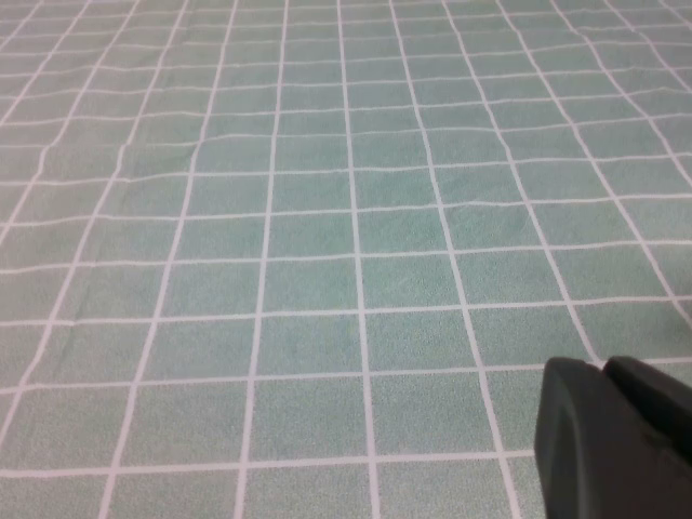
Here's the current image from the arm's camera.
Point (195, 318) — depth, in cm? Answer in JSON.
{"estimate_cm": 30.3}
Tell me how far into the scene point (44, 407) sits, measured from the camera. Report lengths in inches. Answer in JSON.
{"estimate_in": 10.6}
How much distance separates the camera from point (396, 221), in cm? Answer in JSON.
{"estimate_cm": 35.3}
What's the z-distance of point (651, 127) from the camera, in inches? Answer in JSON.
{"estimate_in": 16.3}
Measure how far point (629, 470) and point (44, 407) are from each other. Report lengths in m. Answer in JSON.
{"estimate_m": 0.247}
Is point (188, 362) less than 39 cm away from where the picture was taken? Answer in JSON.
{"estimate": true}
